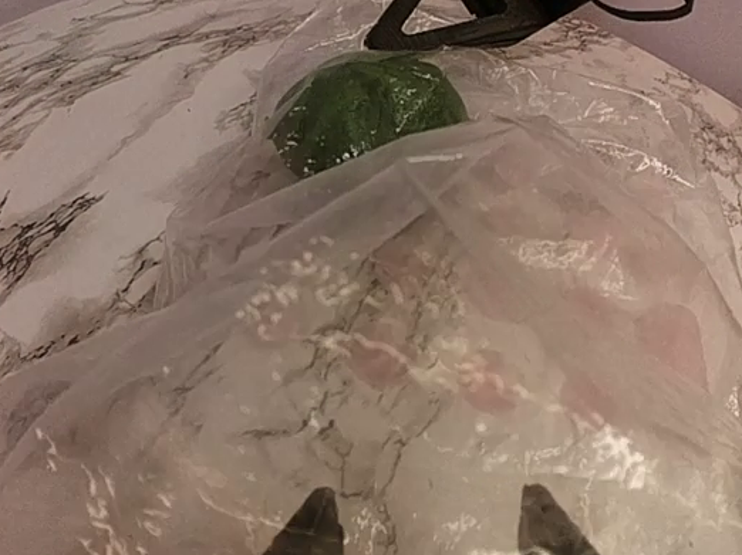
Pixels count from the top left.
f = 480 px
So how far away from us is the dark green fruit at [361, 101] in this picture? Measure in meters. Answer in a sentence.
From the viewpoint of this photo, the dark green fruit at [361, 101] is 0.186 m away.
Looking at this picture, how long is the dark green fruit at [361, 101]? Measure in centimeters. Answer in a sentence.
The longest measurement of the dark green fruit at [361, 101] is around 8.0 cm.
